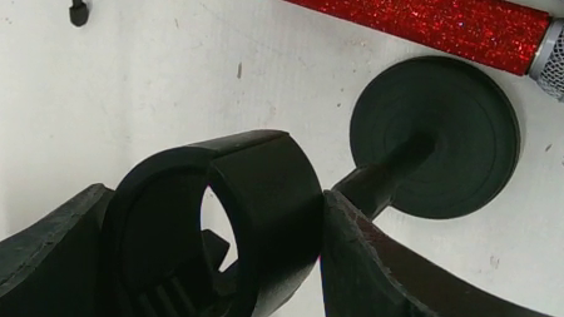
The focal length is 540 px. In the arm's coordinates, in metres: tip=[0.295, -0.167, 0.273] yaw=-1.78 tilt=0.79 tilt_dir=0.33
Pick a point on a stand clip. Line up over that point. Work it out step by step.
Stand clip: at (272, 186)
Spot straight below the gripper: (216, 200)
Error right in the picture ≈ 0.021 m
Error up in the picture ≈ 0.011 m
Picture right, in the arm's axes = (cos(yaw), sin(yaw)) = (cos(-1.78), sin(-1.78)) = (-0.208, -0.978)
Picture up, in the arm's axes = (-sin(yaw), cos(yaw)) = (0.978, -0.208)
Move = error right · picture right + error up · picture up = 0.021 · (-0.208, -0.978) + 0.011 · (0.978, -0.208) = (0.006, -0.023) m
Target = tip + move = (0.295, -0.167) + (0.006, -0.023) = (0.301, -0.190) m
Distance to move = √(0.006² + (-0.023)²) = 0.024 m
Lined up before the move (within 0.02 m)? 0.024 ≥ 0.02, so no
